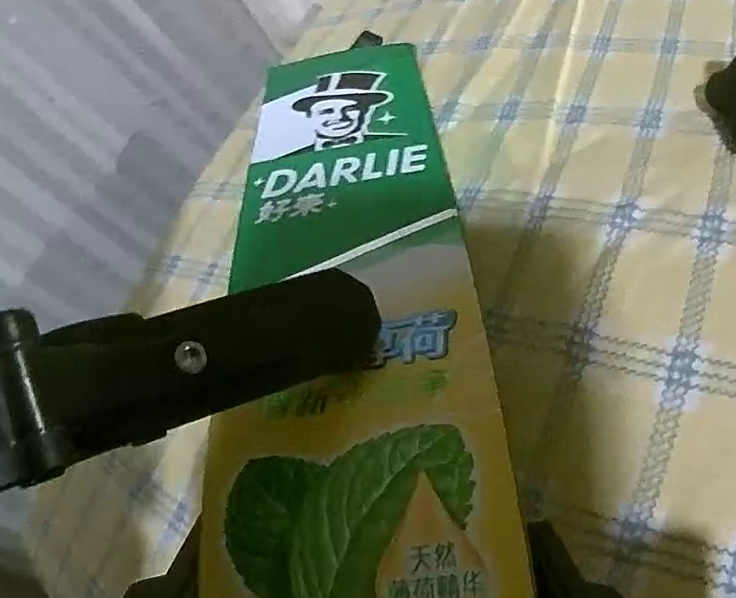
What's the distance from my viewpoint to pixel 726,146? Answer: around 160 mm
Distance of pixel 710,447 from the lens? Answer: around 118 mm
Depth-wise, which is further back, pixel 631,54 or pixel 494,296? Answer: pixel 631,54
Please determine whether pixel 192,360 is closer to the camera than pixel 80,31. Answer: yes
